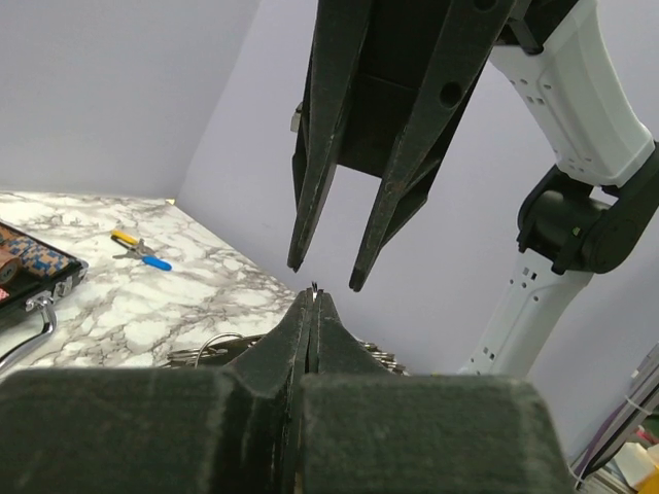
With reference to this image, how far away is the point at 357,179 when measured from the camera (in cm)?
84.9

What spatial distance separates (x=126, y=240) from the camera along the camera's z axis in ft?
2.26

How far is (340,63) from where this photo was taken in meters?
0.15

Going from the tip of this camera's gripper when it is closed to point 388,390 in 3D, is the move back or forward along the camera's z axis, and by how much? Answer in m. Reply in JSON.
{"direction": "back", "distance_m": 0.117}

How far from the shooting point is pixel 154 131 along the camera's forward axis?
0.84 meters

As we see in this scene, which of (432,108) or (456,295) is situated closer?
(432,108)

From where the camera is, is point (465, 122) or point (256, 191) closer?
point (465, 122)

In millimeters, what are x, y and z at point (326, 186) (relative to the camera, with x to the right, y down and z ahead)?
(-2, -26, 164)

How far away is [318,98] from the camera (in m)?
0.15

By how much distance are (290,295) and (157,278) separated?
284mm

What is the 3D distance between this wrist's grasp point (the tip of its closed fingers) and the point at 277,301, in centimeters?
65.4

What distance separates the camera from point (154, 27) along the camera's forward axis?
2.347 feet

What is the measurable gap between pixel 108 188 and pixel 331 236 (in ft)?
1.54

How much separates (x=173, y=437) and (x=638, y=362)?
0.87 meters

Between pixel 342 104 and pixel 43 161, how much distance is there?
73.1 centimetres

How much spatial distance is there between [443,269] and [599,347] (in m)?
0.30

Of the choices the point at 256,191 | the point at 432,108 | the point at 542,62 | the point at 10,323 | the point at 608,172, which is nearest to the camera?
the point at 432,108

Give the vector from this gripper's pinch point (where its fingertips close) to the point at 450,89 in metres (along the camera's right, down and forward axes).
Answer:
(0.051, -0.080, 0.001)

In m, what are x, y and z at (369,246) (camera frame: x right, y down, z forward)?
(0.014, -0.002, 0.152)

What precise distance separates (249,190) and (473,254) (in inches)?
20.23

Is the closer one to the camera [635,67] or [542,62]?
[542,62]

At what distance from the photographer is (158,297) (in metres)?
0.59

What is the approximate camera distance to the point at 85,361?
16.72 inches

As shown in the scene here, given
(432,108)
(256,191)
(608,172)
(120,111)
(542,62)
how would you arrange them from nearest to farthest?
(432,108)
(542,62)
(608,172)
(120,111)
(256,191)

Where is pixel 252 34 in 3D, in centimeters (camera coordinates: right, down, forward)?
(-18.0, -49.2, 90.4)

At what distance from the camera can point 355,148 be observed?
0.655 feet

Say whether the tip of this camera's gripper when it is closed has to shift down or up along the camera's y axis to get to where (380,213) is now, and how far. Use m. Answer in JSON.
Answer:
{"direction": "up", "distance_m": 0.033}
